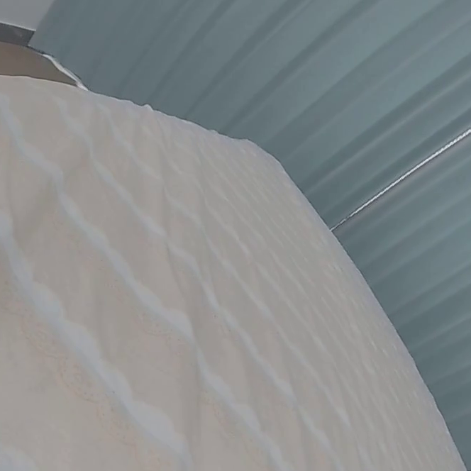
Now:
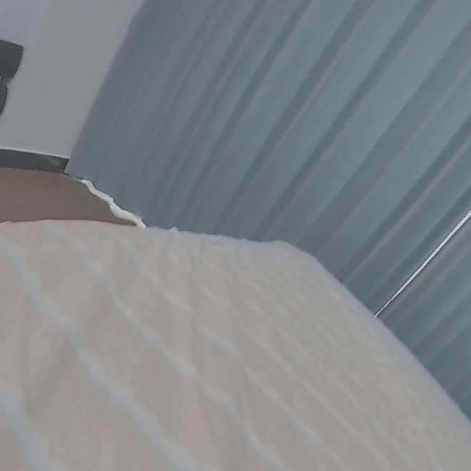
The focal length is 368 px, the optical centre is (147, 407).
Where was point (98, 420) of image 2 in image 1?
[77, 255]
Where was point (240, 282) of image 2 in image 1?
[206, 167]
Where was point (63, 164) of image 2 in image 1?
[27, 37]
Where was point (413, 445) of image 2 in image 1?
[349, 344]
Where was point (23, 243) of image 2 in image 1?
[6, 93]
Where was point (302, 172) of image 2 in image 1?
[280, 78]
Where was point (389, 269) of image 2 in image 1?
[349, 190]
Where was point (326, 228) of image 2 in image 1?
[294, 138]
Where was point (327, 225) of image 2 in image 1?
[296, 135]
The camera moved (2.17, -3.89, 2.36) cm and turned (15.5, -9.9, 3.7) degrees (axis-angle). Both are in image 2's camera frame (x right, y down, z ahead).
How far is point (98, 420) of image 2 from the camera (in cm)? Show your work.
Match in image 1: (77, 255)
Lens distortion: too large to triangulate
Depth by eye ≈ 22.1 cm
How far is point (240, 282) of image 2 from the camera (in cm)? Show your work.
Match in image 1: (206, 167)
Lens distortion: too large to triangulate
Depth by eye ≈ 51.2 cm
